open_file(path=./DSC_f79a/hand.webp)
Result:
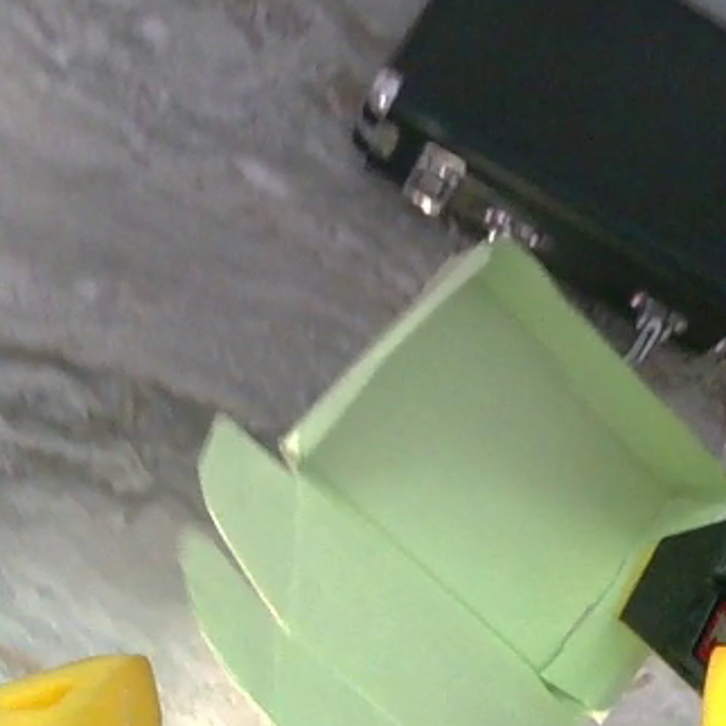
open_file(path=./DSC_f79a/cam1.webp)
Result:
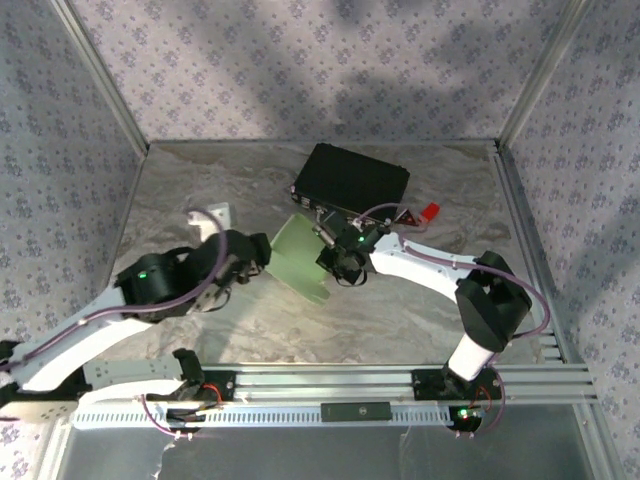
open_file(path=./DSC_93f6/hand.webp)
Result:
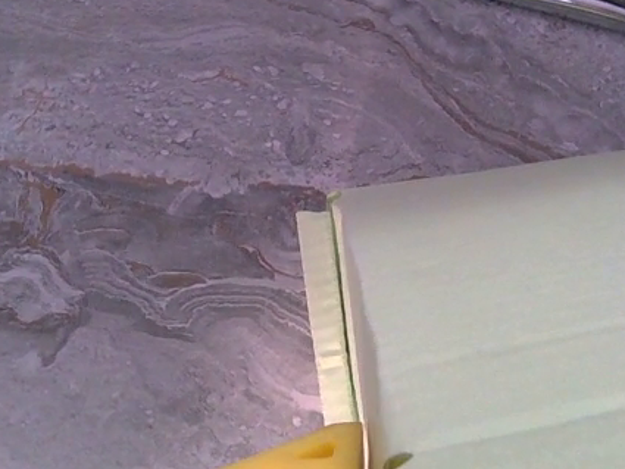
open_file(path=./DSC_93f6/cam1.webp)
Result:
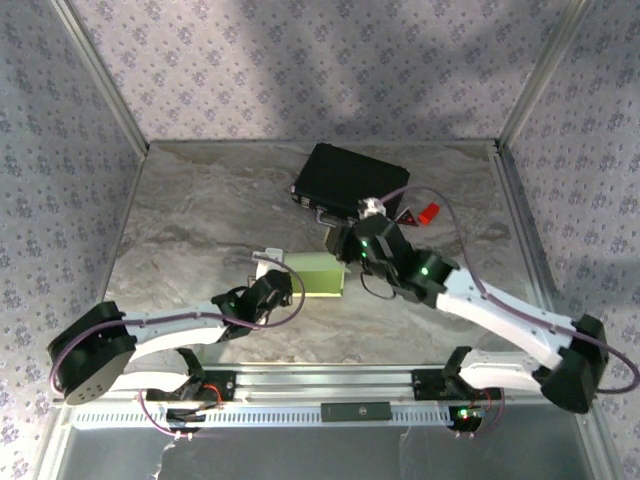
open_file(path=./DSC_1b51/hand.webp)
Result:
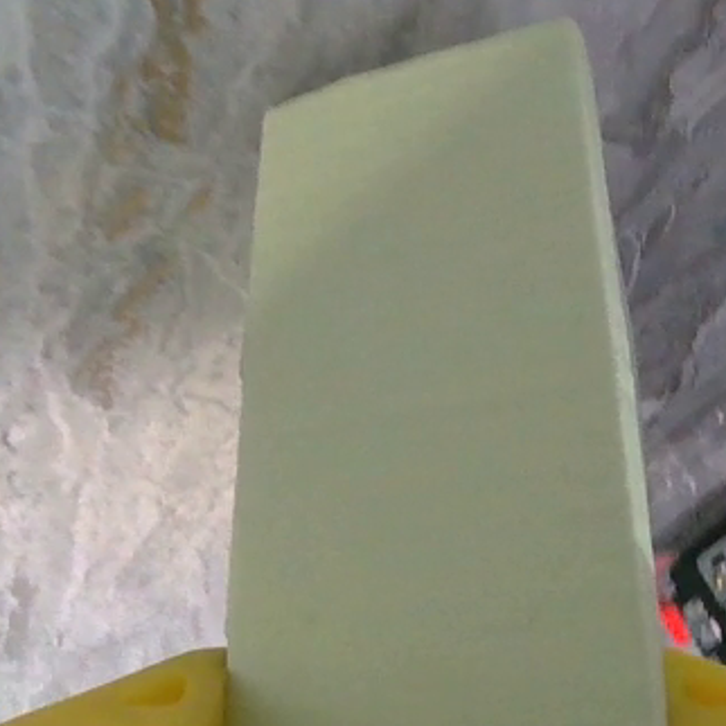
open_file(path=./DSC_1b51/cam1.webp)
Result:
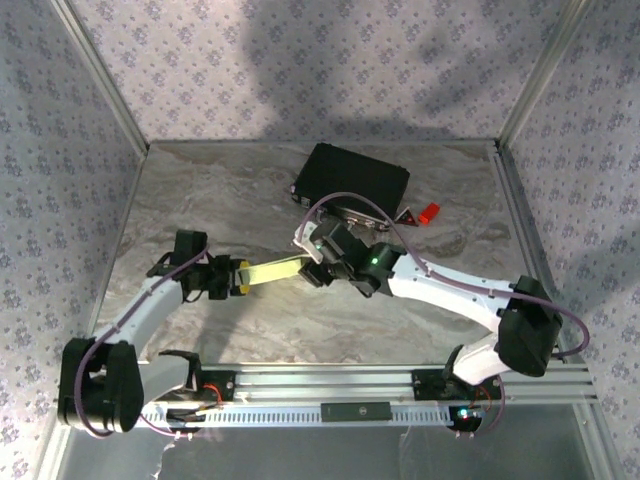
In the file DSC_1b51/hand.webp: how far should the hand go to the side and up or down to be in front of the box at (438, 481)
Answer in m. Right 0.001 m, up 0.028 m
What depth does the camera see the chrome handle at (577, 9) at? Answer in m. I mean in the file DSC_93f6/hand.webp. 0.248 m
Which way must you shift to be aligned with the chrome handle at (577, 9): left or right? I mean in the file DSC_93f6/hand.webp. Right
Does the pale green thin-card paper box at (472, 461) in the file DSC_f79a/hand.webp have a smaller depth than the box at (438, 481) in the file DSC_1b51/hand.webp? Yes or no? No
